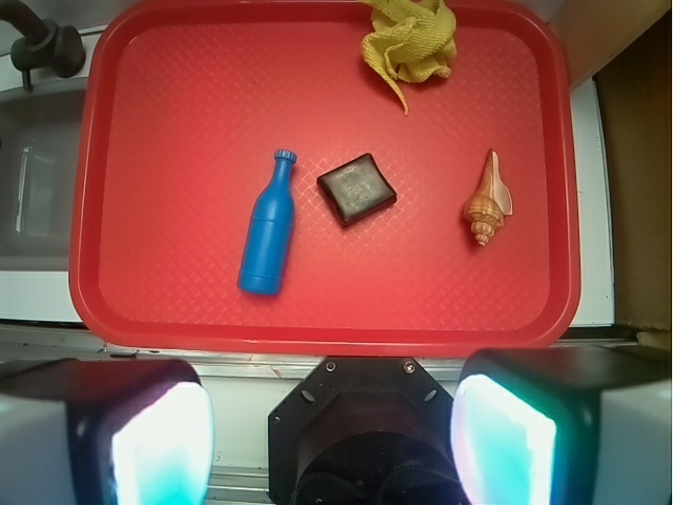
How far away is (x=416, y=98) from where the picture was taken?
285 millimetres

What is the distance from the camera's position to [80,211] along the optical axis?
273 millimetres

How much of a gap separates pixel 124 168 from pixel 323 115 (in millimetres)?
174

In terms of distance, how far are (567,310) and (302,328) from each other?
210mm

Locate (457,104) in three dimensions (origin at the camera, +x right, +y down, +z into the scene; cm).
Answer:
(11.6, -12.8, 28.5)

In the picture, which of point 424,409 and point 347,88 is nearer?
point 424,409

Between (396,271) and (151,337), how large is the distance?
0.201 meters

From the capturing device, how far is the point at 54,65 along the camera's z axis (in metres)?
0.282

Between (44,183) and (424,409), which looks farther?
(44,183)

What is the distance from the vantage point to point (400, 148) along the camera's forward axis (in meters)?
0.283

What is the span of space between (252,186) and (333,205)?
0.224ft

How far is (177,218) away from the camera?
0.932ft

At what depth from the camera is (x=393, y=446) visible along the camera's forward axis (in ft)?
0.586

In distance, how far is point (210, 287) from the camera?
0.919ft

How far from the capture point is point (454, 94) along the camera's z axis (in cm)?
28.5

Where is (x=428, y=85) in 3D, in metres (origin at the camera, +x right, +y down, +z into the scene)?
(0.092, -0.145, 0.286)

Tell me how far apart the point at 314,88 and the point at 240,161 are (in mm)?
87

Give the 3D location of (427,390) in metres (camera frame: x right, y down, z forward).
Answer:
(0.080, 0.099, 0.253)

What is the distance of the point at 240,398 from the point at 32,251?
0.223m

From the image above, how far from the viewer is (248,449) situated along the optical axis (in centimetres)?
27.2
